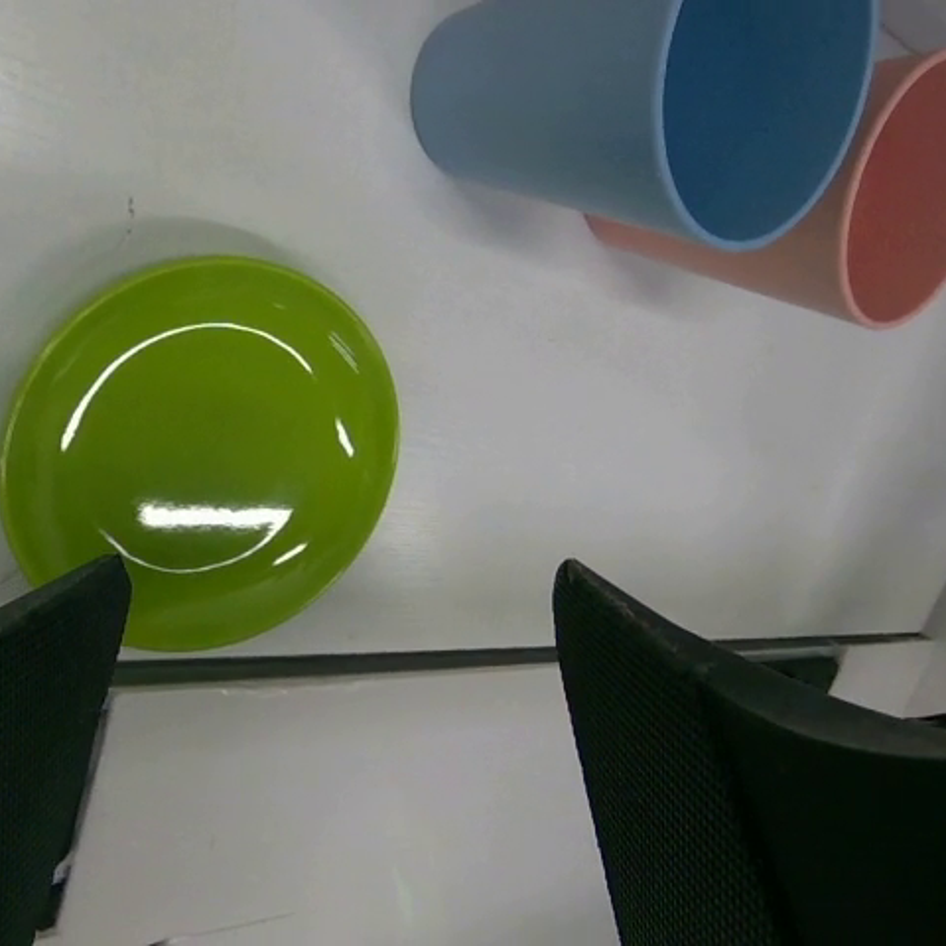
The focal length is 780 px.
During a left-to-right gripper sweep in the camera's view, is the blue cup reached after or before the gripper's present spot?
after
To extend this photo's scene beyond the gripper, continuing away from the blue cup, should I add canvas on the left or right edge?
left
